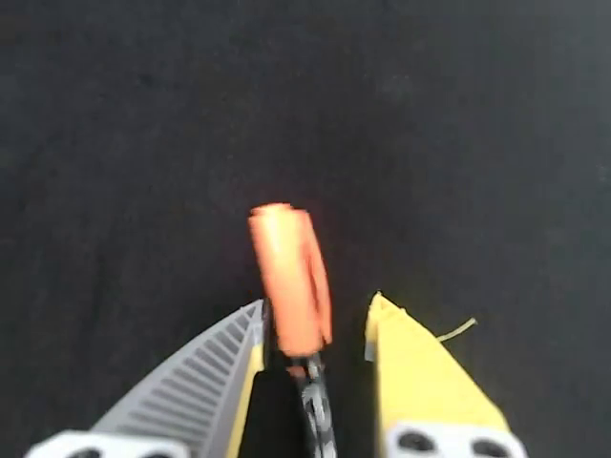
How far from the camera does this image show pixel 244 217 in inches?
6.61

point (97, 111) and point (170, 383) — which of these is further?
point (97, 111)

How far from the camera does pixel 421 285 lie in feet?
0.651

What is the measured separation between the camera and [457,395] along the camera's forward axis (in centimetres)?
9.1

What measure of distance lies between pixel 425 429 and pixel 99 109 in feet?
0.460

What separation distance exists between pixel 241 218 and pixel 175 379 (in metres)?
0.079

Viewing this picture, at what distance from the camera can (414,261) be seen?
0.199 metres

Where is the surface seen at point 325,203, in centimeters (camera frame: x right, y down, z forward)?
(0.9, -1.2, 18.3)

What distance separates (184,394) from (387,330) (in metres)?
0.057

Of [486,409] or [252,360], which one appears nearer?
[486,409]

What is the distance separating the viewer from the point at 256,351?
121mm

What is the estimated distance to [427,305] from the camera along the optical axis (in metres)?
0.198

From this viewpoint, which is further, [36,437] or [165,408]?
[36,437]

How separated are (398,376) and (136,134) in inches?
4.68

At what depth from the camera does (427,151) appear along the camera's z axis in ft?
0.691

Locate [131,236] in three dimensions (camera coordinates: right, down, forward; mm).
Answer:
(-60, 1, 150)

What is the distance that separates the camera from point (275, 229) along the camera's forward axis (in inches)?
5.13
